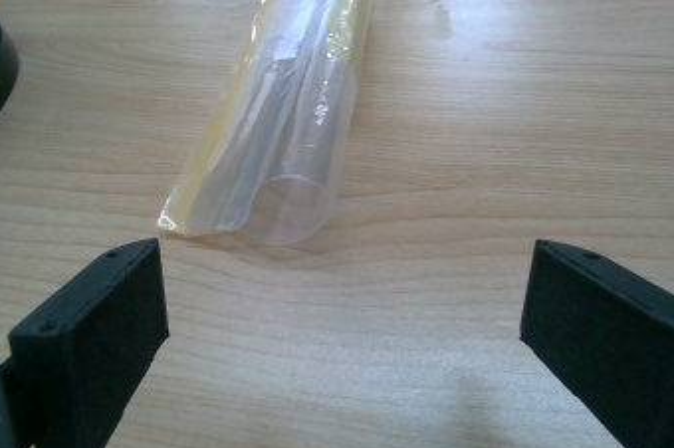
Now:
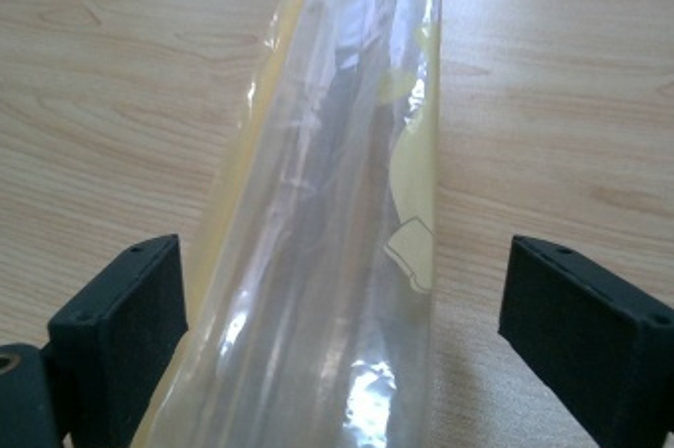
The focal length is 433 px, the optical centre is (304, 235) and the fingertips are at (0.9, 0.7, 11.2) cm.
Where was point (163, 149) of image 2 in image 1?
[201, 58]
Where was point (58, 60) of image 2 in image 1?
[130, 22]
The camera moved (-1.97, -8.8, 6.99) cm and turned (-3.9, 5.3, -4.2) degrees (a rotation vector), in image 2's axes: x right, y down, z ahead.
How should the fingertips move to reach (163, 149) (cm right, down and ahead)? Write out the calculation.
Match in image 1: (201, 58)
Lens distortion: small
Without the rotation = (201, 58) rotated by (3.9, -5.3, 4.2) degrees = (169, 8)
Shift in y = 8 - 149 = -141 px
Pixels from centre = 8 - 235 = -227 px
Depth = (focal length * move down - pixels from centre * move ahead) / shift = (433 * (-8.8) - (-227) * 6.99) / (-141) = (-3810.4 - (-1586.73)) / (-141) = -2223.67 / (-141) = 15.8 cm
Right of the camera = (x - centre x) * depth / focal length = (163 - 304) * 15.8 / 433 = -5.1 cm
Down from the camera = (y - centre y) * depth / focal length = (149 - 235) * 15.8 / 433 = -3.1 cm
From the fingertips = (right, down, depth) - fingertips = (-5.1, -3.1, 15.8) - (0.9, 0.7, 11.2) = (-6.0, -3.8, 4.6) cm
Between the fingers? no
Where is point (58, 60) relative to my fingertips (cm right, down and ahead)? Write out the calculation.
Match in image 1: (130, 22)
Lens distortion: small
Without the rotation = (130, 22) rotated by (3.9, -5.3, 4.2) degrees = (92, -41)
Shift in y = -41 - 60 = -101 px
Pixels from centre = -41 - 235 = -276 px
Depth = (focal length * move down - pixels from centre * move ahead) / shift = (433 * (-8.8) - (-276) * 6.99) / (-101) = (-3810.4 - (-1929.24)) / (-101) = -1881.16 / (-101) = 18.6 cm
Right of the camera ~ -10.7 cm
Down from the camera ~ -7.6 cm
From the fingertips = (right, down, depth) - fingertips = (-10.7, -7.6, 18.6) - (0.9, 0.7, 11.2) = (-11.6, -8.3, 7.4) cm
Between the fingers? no
